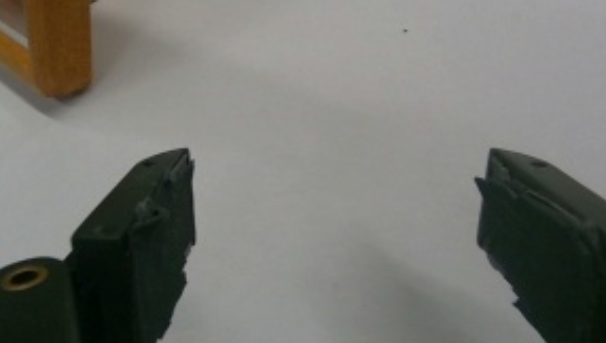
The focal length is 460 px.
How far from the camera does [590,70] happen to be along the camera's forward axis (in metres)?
0.174

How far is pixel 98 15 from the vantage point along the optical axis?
0.230 m

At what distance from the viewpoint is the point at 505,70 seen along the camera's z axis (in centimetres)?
17.8

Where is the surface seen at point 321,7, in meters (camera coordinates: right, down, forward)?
(0.008, -0.077, 0.214)

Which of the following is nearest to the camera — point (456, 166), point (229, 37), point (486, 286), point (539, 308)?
point (539, 308)

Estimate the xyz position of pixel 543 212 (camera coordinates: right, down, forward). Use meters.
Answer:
(0.041, 0.007, 0.079)

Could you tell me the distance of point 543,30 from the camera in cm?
19.0

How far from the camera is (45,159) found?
17.4 centimetres

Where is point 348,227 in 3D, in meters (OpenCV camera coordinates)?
(0.014, 0.017, 0.144)

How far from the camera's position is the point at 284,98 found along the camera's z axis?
0.180m

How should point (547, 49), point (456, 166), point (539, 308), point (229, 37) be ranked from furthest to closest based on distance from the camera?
point (229, 37), point (547, 49), point (456, 166), point (539, 308)

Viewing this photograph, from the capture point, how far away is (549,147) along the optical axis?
0.511ft

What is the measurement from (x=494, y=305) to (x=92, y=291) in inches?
4.06

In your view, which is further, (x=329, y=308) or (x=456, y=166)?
(x=456, y=166)

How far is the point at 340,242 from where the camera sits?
0.142 m

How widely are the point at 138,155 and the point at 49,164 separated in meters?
0.035

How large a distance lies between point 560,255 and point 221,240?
9.8 centimetres

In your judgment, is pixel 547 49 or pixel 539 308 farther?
pixel 547 49

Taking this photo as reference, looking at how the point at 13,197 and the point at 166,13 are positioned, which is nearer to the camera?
the point at 13,197

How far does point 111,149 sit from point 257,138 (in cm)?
5.6

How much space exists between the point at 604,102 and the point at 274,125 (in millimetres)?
120

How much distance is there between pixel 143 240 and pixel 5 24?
0.168m

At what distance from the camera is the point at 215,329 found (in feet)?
0.426
